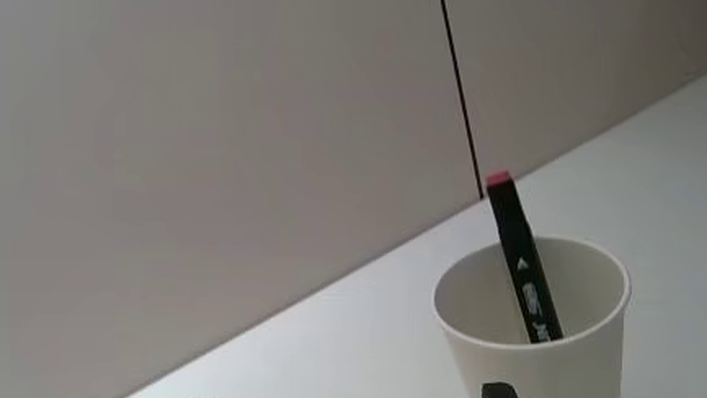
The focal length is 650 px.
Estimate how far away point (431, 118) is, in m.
0.552
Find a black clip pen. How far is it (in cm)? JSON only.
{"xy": [513, 230], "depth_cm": 30.6}
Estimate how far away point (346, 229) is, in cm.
53.7
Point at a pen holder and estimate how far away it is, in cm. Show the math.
Location: (564, 377)
Edges: (447, 338), (621, 352)
Apparent size = √((621 - 447)² + (352 - 338)²) = 175 px
Actual size ≈ 7.2 cm
Depth = focal length · actual size / apparent size = 650 · 7.2 / 175 = 26.7 cm
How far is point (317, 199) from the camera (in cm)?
51.7
